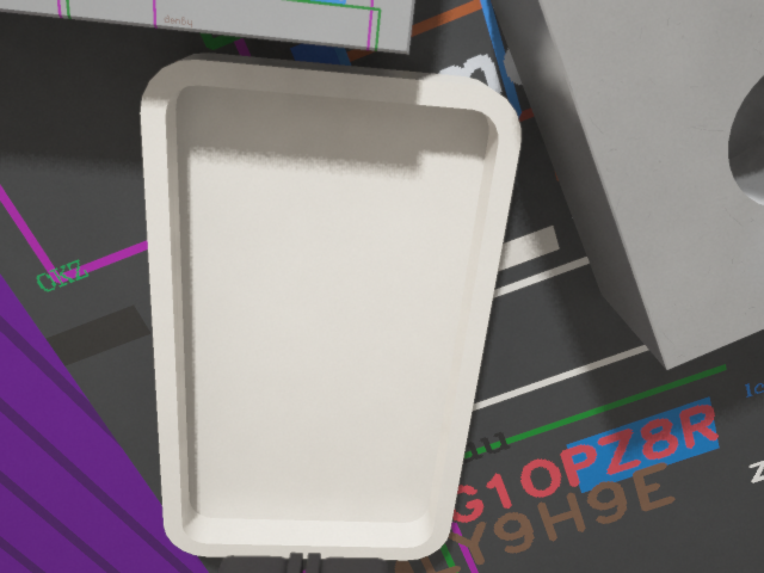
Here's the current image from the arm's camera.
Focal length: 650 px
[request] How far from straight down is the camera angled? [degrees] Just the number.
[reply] 25
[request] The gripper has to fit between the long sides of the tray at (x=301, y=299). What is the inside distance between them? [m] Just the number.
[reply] 0.10
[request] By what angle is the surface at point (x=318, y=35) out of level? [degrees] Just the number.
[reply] 1
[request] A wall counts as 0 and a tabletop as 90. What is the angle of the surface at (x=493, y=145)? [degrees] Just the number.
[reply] 2
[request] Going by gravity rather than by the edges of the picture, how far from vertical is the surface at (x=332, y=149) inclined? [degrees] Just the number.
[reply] 90
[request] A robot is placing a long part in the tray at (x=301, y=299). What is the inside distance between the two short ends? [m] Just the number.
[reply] 0.18
